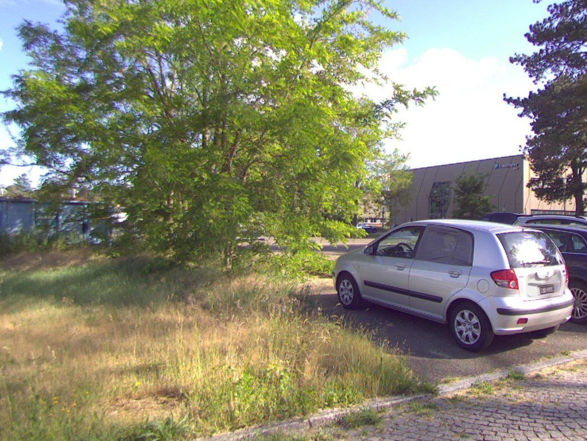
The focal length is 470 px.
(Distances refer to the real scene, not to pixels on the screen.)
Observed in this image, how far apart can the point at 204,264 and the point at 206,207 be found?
8.28ft

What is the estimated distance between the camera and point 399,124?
11958 mm

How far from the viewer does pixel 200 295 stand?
8110mm

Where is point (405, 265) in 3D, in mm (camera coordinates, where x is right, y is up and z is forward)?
(1529, -585, 6285)

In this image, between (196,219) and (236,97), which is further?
(236,97)

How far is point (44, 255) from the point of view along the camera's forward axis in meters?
11.8

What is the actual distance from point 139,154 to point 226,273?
8.54ft

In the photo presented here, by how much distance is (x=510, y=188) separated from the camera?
198 ft

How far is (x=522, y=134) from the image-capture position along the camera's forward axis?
27.3 meters

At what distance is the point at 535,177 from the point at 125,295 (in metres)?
52.5

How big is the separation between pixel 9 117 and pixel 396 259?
411 inches

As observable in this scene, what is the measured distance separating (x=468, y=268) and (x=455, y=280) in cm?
23

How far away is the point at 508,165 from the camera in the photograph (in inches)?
2383

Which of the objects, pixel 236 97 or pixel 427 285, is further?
pixel 236 97

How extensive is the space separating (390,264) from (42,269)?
705cm

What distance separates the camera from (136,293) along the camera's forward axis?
7.93 meters

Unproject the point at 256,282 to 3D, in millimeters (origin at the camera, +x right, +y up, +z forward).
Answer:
(-616, -1026, 8275)

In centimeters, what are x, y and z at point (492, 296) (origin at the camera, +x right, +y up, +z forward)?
(225, -83, 517)

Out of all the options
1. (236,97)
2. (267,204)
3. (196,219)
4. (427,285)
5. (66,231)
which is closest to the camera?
(427,285)

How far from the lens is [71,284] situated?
869 centimetres

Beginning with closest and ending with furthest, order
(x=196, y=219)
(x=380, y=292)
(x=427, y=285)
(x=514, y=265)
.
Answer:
(x=514, y=265), (x=427, y=285), (x=380, y=292), (x=196, y=219)

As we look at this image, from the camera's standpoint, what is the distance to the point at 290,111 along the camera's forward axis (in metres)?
7.33

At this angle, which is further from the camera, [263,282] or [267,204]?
[267,204]
